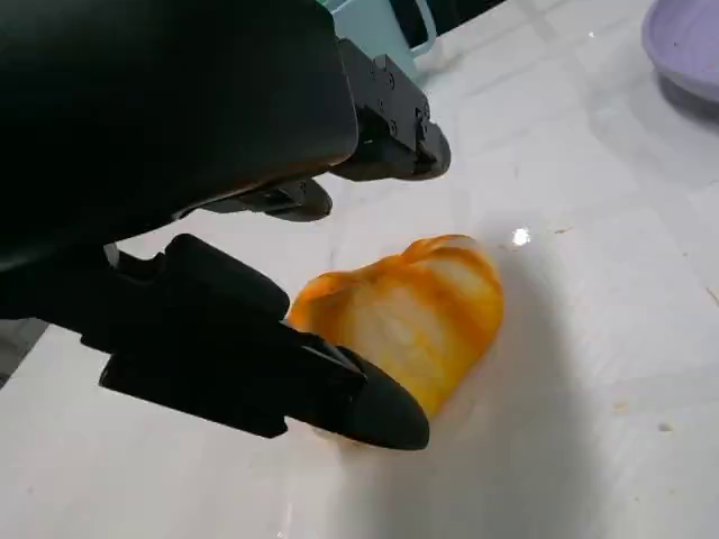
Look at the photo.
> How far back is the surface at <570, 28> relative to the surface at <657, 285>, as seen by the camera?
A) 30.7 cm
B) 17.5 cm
B
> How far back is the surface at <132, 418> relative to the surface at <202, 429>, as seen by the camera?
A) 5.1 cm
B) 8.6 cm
A
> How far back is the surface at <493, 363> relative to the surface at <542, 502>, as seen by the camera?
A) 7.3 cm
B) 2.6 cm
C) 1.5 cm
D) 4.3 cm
D
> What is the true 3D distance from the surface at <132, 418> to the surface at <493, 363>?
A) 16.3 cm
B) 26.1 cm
B
